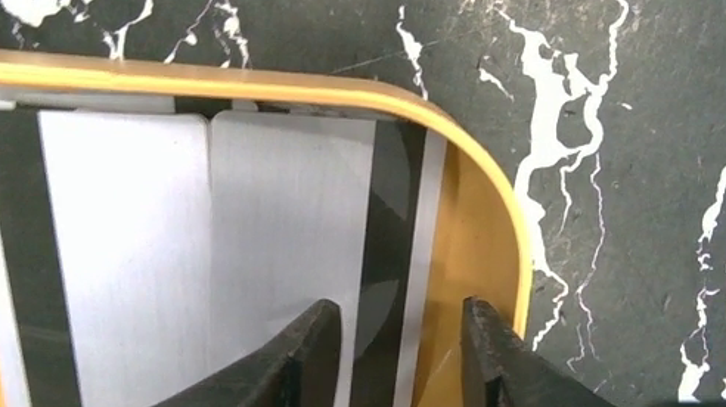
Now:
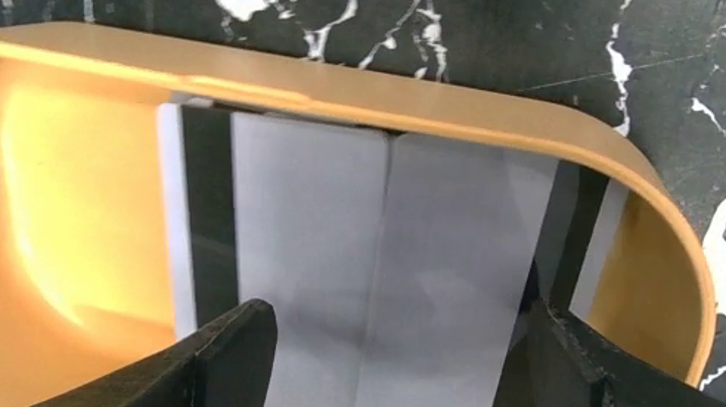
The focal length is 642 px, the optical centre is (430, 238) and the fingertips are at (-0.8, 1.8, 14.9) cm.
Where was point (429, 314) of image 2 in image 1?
[272, 296]
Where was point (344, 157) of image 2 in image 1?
[162, 142]
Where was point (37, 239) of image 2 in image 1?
out of view
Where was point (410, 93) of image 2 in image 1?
[220, 74]
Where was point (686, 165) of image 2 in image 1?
[485, 131]
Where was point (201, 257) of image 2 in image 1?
[20, 287]
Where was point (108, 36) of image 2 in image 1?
out of view
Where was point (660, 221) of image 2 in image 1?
[477, 173]
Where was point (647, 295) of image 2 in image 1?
[472, 257]
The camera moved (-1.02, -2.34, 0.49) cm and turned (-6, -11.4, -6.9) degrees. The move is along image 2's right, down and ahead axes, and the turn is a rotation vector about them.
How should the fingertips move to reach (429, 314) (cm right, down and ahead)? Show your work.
Match in image 1: (272, 296)
Lens distortion: small
With the camera's turn undone = (272, 296) rotated by (6, 11.4, 6.9) degrees = (401, 217)
Disparity in y = 217 - 314 = -97 px
Pixels from centre = 217 - 238 = -21 px
Depth = (focal length * move down - pixels from centre * move ahead) / disparity = (642 * (-2.34) - (-21) * 0.49) / (-97) = (-1502.28 - (-10.29)) / (-97) = -1491.99 / (-97) = 15.4 cm
Right of the camera = (x - centre x) * depth / focal length = (429 - 430) * 15.4 / 642 = 0.0 cm
Down from the camera = (y - centre y) * depth / focal length = (314 - 238) * 15.4 / 642 = 1.8 cm
From the fingertips = (right, down, depth) - fingertips = (0.0, 1.8, 15.4) - (-0.8, 1.8, 14.9) = (0.8, 0.0, 0.5) cm
Between the fingers? yes
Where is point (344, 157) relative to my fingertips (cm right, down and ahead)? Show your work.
Match in image 1: (162, 142)
Lens distortion: small
With the camera's turn undone = (162, 142) rotated by (6, 11.4, 6.9) degrees = (314, 56)
Disparity in y = 56 - 157 = -101 px
Pixels from centre = 56 - 238 = -182 px
Depth = (focal length * move down - pixels from centre * move ahead) / disparity = (642 * (-2.34) - (-182) * 0.49) / (-101) = (-1502.28 - (-89.18)) / (-101) = -1413.1 / (-101) = 14.0 cm
Right of the camera = (x - centre x) * depth / focal length = (344 - 430) * 14.0 / 642 = -1.9 cm
Down from the camera = (y - centre y) * depth / focal length = (157 - 238) * 14.0 / 642 = -1.8 cm
From the fingertips = (right, down, depth) - fingertips = (-1.9, -1.8, 14.0) - (-0.8, 1.8, 14.9) = (-1.1, -3.6, -0.9) cm
Between the fingers? no
